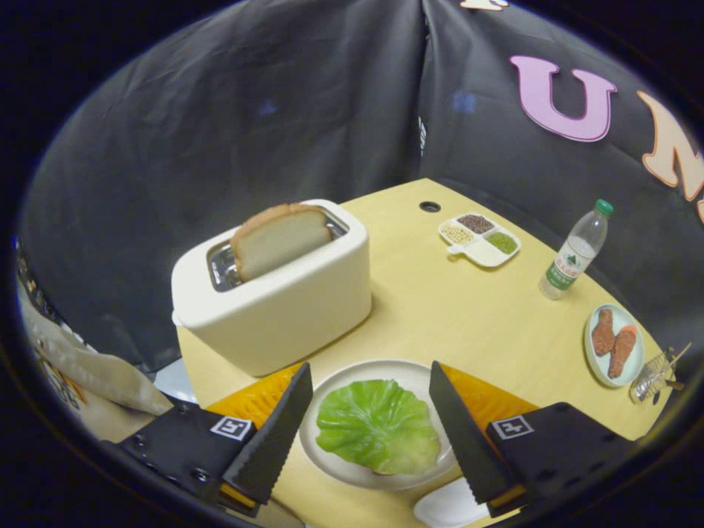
Input: How far off is the cream toaster located at (284, 303) from whoever took this picture?
[A] 22 centimetres
[B] 46 centimetres
[C] 5 centimetres
[D] 11 centimetres
Output: [A]
Input: How far off is the green leaf located at (378, 425) from whoever took this picture?
[A] 77 centimetres
[B] 40 centimetres
[C] 21 centimetres
Output: [C]
Input: Can you tell if the wooden table located at (447, 310) is closer to the camera than the white round plate located at (357, 376)?
[A] Yes
[B] No
Output: [B]
